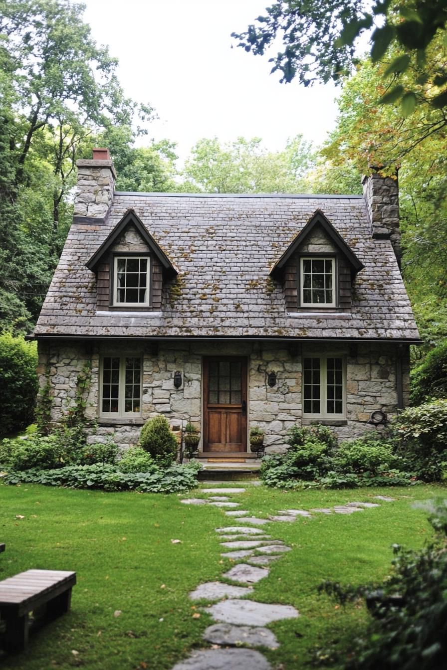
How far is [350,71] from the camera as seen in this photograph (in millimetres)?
7719

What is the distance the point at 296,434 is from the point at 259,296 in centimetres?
329

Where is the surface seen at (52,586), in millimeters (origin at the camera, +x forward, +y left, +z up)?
(4238, 1242, -1824)

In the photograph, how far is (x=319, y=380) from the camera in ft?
43.6

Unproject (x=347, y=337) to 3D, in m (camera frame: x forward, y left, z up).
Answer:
(12.70, -2.69, -0.05)

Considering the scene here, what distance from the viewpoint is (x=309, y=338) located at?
41.7 feet

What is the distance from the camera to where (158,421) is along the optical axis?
1210cm

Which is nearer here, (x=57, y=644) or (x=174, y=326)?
(x=57, y=644)

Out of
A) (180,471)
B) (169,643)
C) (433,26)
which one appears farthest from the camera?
(180,471)

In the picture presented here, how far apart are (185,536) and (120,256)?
7996 millimetres

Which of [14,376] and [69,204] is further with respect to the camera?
[69,204]

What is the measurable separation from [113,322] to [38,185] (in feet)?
43.7

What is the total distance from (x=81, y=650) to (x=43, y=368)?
31.8 feet

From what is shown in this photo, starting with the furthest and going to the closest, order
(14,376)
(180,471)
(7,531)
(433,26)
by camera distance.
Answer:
1. (14,376)
2. (180,471)
3. (7,531)
4. (433,26)

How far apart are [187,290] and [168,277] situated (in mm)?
581

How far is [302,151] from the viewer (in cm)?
4122

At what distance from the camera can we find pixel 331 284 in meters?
13.7

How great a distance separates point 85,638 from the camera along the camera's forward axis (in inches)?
164

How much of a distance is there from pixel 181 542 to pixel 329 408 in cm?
720

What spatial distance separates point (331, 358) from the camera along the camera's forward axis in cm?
1335

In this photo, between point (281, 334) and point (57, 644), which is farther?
point (281, 334)

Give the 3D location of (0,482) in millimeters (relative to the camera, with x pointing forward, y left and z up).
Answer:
(10867, 4148, -2748)

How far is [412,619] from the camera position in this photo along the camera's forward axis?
289 cm
